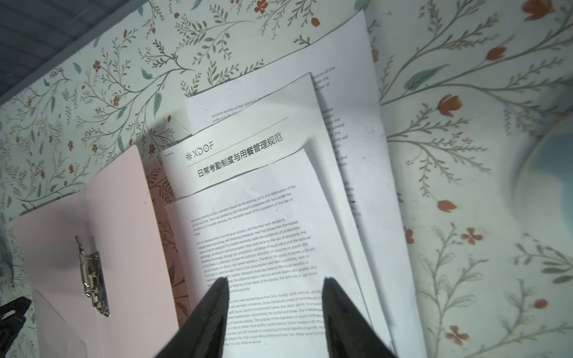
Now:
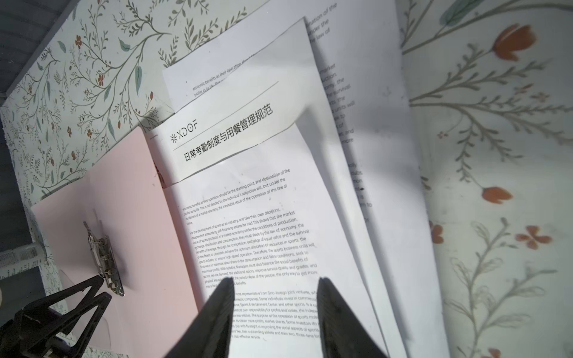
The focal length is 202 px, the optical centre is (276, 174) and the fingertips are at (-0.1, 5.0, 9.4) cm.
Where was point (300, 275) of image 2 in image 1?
[301, 277]
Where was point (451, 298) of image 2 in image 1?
[421, 287]
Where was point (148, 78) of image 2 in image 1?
[168, 103]
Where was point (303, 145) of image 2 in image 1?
[309, 166]
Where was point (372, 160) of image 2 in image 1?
[361, 180]
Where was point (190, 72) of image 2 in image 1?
[210, 103]
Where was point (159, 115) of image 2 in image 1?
[175, 136]
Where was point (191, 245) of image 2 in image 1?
[197, 255]
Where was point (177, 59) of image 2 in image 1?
[199, 91]
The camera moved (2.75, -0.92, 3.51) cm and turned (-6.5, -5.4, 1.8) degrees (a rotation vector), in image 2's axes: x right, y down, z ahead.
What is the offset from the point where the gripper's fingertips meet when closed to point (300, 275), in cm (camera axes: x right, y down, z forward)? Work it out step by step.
Same point in image 1: (301, 277)
Lens distortion: small
Without the rotation = (301, 277) rotated by (6.5, 5.4, -1.8) degrees = (322, 250)
Parallax in y = 250 - 275 = -25 px
Pixels from centre = 250 - 174 = 76 px
Depth = (focal length * move down - pixels from centre * move ahead) / parallax = (202 * (-0.92) - 76 * 3.51) / (-25) = (-185.84 - 266.76) / (-25) = -452.6 / (-25) = 18.1 cm
Right of the camera: about 2.1 cm
Down from the camera: about 8.5 cm
Offset = (right, down, depth) - fingertips = (2.1, 8.5, 18.1) - (-0.1, 5.0, 9.4) = (2.2, 3.5, 8.7) cm
Between the fingers? no
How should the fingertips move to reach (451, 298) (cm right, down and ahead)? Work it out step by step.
Same point in image 1: (421, 287)
Lens distortion: small
Without the rotation = (421, 287) rotated by (6.5, 5.4, -1.8) degrees = (446, 261)
Parallax in y = 261 - 298 = -37 px
Pixels from centre = 261 - 174 = 87 px
Depth = (focal length * move down - pixels from centre * move ahead) / parallax = (202 * (-0.92) - 87 * 3.51) / (-37) = (-185.84 - 305.37) / (-37) = -491.21 / (-37) = 13.3 cm
Right of the camera: about 11.6 cm
Down from the camera: about 7.7 cm
Offset = (right, down, depth) - fingertips = (11.6, 7.7, 13.3) - (-0.1, 5.0, 9.4) = (11.7, 2.7, 3.9) cm
Between the fingers? no
